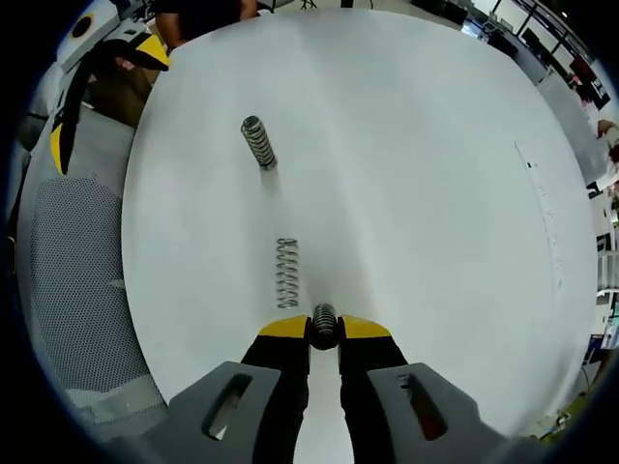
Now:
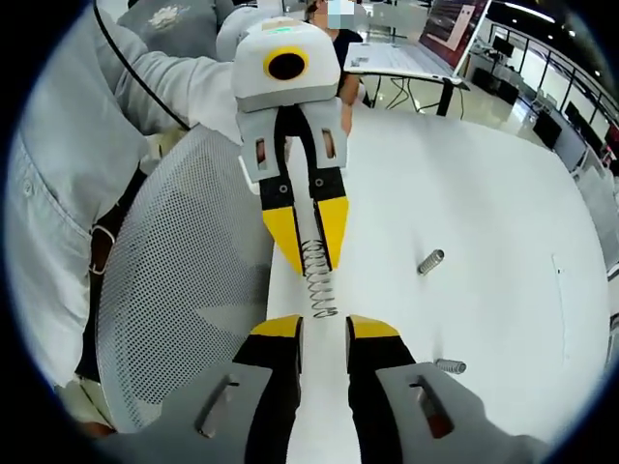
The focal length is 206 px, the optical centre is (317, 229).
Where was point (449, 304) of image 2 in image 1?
[319, 206]
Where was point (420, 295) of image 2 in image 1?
[263, 198]
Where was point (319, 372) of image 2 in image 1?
[165, 326]
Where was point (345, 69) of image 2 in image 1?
out of view
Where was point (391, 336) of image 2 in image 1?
on the gripper
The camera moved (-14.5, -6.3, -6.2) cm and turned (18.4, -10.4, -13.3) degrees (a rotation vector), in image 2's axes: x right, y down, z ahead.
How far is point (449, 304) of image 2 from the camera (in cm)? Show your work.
Match in image 1: (319, 206)
Lens distortion: too large to triangulate
Depth by eye ≈ 21.7 cm
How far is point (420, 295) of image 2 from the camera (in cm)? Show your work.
Match in image 1: (263, 198)
Lens distortion: too large to triangulate
Depth by eye ≈ 23.1 cm
